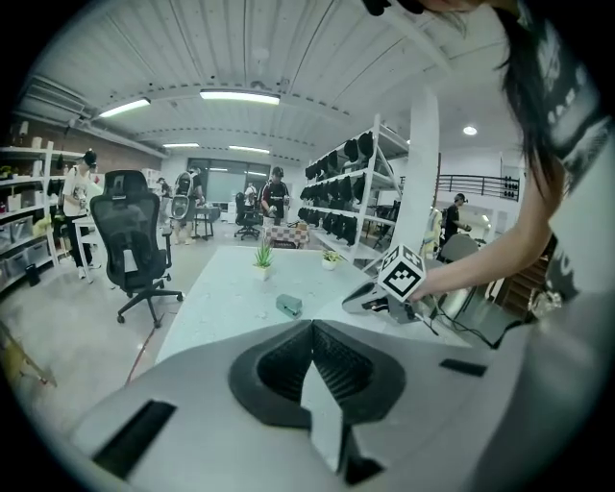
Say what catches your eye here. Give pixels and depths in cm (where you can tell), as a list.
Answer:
- black office chair (135,240)
- stapler (289,305): 30.8 cm

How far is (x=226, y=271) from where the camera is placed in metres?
0.446

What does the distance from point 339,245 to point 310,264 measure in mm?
1156

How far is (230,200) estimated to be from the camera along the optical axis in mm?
4703

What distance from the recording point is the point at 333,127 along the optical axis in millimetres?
2698

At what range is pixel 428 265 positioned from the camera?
1.084 meters

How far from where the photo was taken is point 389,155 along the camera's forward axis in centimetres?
146.9

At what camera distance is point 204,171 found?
4176 millimetres

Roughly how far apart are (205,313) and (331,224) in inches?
62.67

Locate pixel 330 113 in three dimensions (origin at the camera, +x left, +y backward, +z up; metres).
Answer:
(-0.386, -2.030, 2.384)

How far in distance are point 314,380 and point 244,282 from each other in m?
0.325

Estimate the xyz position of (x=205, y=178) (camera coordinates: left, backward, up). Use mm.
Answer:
(3694, -4244, 2462)

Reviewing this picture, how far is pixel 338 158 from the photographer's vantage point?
185.1cm

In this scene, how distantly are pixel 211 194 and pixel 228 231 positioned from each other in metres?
1.867

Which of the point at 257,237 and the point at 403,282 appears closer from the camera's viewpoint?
the point at 403,282

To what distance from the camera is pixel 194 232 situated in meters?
3.195

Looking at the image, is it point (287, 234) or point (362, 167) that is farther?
point (287, 234)

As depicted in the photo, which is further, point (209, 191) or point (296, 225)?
point (209, 191)
